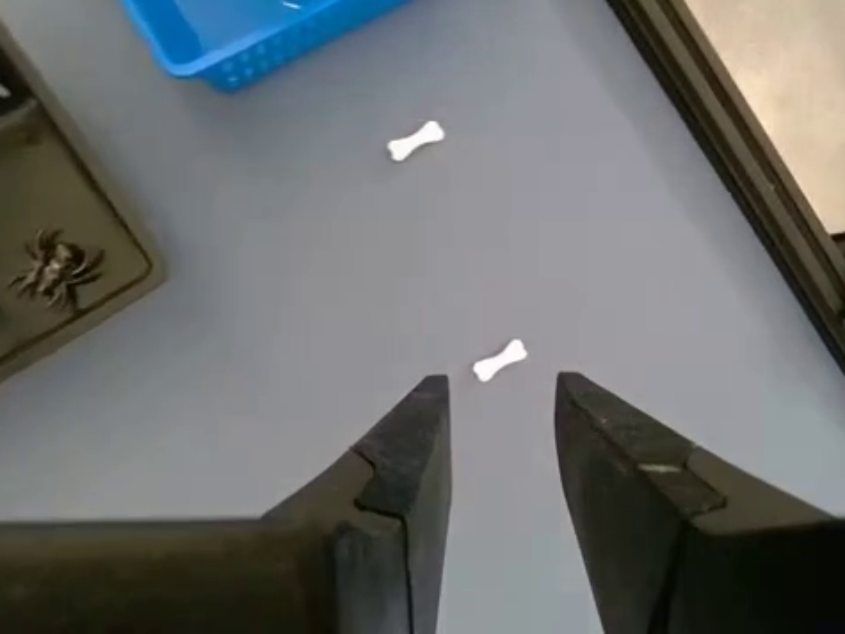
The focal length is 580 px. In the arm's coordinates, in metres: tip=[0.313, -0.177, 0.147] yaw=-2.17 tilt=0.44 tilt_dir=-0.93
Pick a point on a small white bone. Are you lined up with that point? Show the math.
Small white bone: pixel (401, 146)
Where the gripper would land: (418, 374)
Error right in the image ≈ -0.009 m
Error up in the image ≈ 0.100 m
Image right, in the arm's axes = (cos(yaw), sin(yaw)) = (cos(-2.17), sin(-2.17)) = (-0.564, -0.826)
Image up, in the arm's axes = (-sin(yaw), cos(yaw)) = (0.826, -0.564)
Move = error right × image right + error up × image up = -0.009 × (-0.564, -0.826) + 0.100 × (0.826, -0.564) = (0.088, -0.049) m
New position = tip + move = (0.313, -0.177) + (0.088, -0.049) = (0.401, -0.226) m
Distance to move = √(0.088² + (-0.049)²) = 0.101 m
Lined up (within 0.02 m)? 0.101 ≥ 0.02, so no
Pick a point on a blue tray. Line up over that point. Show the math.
Blue tray: pixel (203, 34)
Where the gripper would land: (418, 374)
Error right in the image ≈ -0.093 m
Error up in the image ≈ 0.143 m
Image right, in the arm's axes = (cos(yaw), sin(yaw)) = (cos(-2.17), sin(-2.17)) = (-0.564, -0.826)
Image up, in the arm's axes = (-sin(yaw), cos(yaw)) = (0.826, -0.564)
Move = error right × image right + error up × image up = -0.093 × (-0.564, -0.826) + 0.143 × (0.826, -0.564) = (0.171, -0.004) m
New position = tip + move = (0.313, -0.177) + (0.171, -0.004) = (0.484, -0.181) m
Distance to move = √(0.171² + (-0.004)²) = 0.171 m
Lined up to begin with (within 0.02 m)? 0.171 ≥ 0.02, so no
